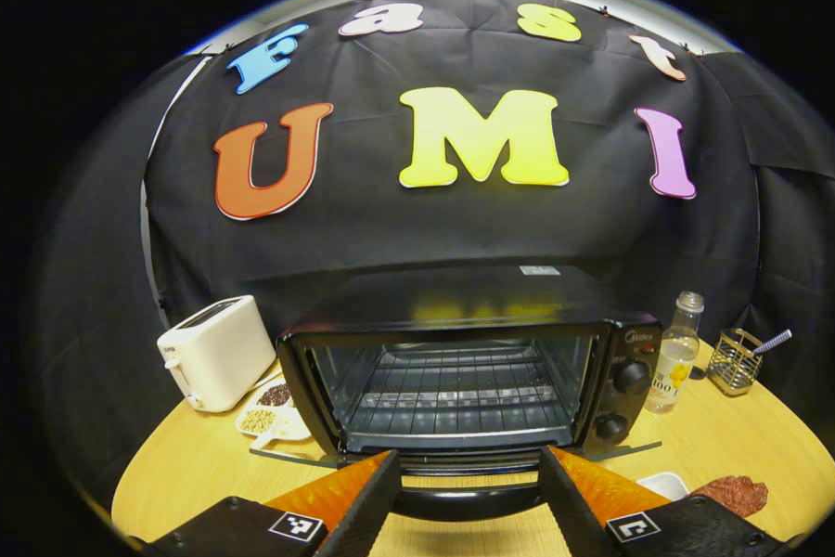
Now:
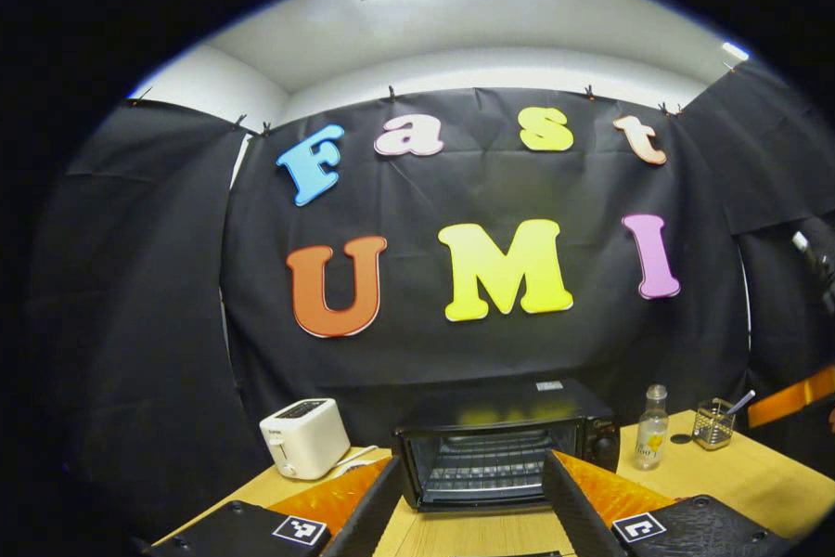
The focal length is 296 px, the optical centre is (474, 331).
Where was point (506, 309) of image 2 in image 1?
[481, 176]
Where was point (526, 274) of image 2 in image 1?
[511, 140]
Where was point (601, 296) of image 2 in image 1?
[605, 179]
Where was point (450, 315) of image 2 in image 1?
[406, 180]
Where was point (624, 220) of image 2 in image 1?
[637, 110]
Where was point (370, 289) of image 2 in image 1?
[306, 157]
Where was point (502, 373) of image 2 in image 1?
[469, 260]
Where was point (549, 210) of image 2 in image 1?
[546, 85]
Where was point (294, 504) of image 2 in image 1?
on the gripper
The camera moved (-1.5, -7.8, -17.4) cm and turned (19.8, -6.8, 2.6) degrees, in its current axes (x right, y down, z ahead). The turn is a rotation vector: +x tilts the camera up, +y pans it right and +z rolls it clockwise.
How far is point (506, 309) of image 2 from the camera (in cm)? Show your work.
In image 1: (481, 176)
Lens distortion: too large to triangulate
Depth ≈ 75.5 cm
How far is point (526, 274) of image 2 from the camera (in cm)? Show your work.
In image 1: (511, 140)
Lens distortion: too large to triangulate
Depth ≈ 75.6 cm
